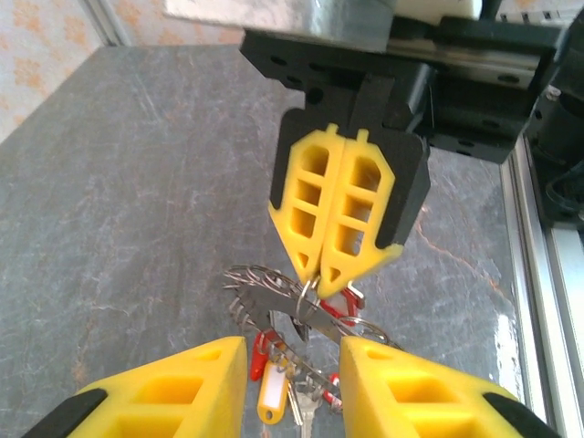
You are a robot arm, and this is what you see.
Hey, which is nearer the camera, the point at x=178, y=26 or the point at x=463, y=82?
the point at x=463, y=82

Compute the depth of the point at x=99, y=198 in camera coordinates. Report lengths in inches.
~17.7 inches

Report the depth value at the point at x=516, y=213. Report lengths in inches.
~13.7 inches

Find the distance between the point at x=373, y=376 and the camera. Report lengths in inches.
~2.7 inches

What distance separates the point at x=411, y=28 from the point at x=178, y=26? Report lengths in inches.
~28.9 inches

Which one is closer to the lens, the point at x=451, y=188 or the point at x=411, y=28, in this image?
the point at x=411, y=28

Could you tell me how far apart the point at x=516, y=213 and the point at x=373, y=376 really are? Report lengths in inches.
~13.8 inches

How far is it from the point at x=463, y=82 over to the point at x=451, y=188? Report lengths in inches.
~11.0 inches

